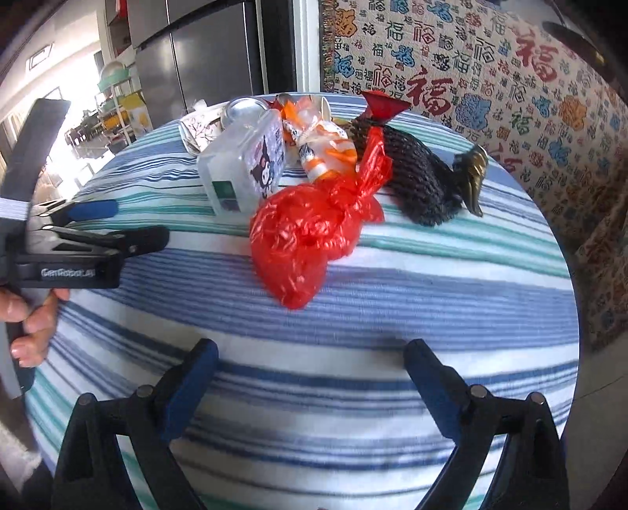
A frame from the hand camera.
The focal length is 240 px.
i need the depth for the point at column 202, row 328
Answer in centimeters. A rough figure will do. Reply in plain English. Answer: The point at column 202, row 328 sits about 15 cm away.
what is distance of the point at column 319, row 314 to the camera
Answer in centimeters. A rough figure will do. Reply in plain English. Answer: Depth: 16 cm.
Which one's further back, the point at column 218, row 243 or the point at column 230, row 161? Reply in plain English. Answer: The point at column 218, row 243 is more distant.
